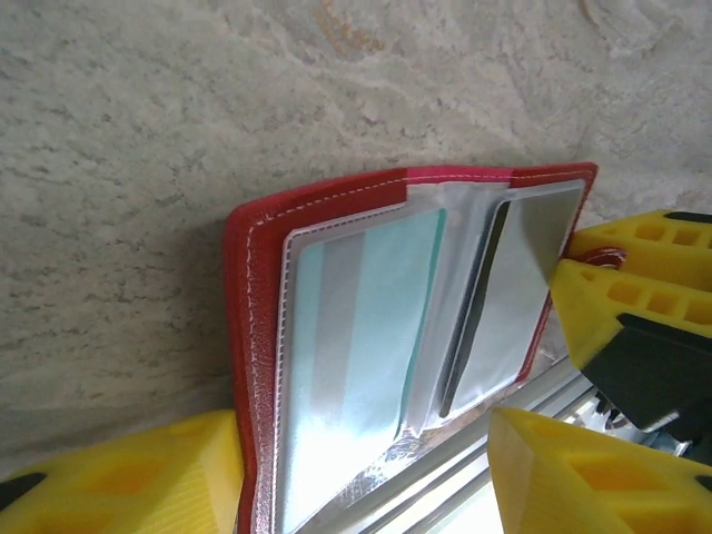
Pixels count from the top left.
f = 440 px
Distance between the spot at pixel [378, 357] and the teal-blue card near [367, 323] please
Just about 1.6 cm.
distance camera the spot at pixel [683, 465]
Around 6.5 cm.
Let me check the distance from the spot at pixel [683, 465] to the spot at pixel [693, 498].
I'd say 0.9 cm.
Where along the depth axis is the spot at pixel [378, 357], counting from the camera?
The camera is 12.6 cm from the spot at pixel [378, 357].
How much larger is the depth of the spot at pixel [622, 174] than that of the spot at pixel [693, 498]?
The spot at pixel [622, 174] sits 15.1 cm further back.
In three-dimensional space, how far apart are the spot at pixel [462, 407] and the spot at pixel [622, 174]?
Estimated: 13.6 cm.
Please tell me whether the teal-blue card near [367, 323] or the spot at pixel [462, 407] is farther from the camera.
Looks like the spot at pixel [462, 407].
